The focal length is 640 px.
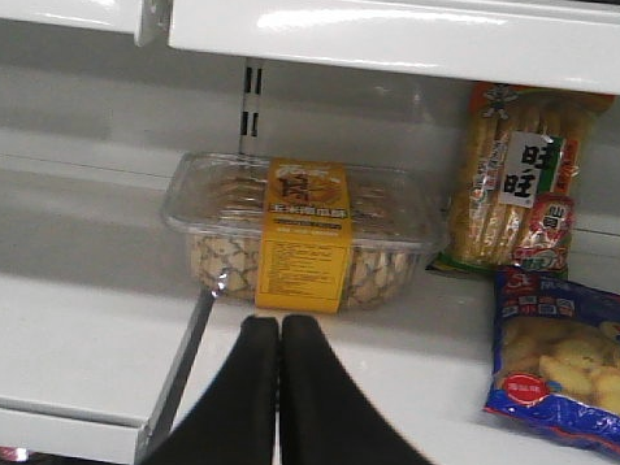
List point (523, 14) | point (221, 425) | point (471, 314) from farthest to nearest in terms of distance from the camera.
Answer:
point (471, 314) → point (523, 14) → point (221, 425)

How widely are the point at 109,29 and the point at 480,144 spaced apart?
423mm

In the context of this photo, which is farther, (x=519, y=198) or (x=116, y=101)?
(x=116, y=101)

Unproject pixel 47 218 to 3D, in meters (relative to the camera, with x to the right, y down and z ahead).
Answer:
(-0.280, -0.014, 0.672)

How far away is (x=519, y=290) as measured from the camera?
1.942 ft

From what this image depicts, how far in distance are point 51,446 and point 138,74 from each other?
1.324 feet

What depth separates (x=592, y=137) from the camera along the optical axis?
0.681 metres

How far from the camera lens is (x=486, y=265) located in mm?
654

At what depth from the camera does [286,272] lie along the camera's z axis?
21.12 inches

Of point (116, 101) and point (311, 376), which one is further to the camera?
point (116, 101)

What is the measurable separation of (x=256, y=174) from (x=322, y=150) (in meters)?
0.132

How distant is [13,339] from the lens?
19.90 inches

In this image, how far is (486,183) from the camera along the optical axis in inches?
24.98

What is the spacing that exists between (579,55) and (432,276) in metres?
0.398

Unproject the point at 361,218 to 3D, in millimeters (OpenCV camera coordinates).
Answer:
(45, -12, 548)

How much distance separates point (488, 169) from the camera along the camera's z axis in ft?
2.073

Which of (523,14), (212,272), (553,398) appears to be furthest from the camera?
(212,272)

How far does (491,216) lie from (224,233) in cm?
27.6

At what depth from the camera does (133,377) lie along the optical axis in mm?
486

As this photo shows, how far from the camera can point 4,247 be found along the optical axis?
0.618m

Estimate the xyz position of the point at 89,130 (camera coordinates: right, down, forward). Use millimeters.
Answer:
(-257, -119, 729)

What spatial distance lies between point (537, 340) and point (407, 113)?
0.910 ft

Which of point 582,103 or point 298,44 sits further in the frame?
point 582,103
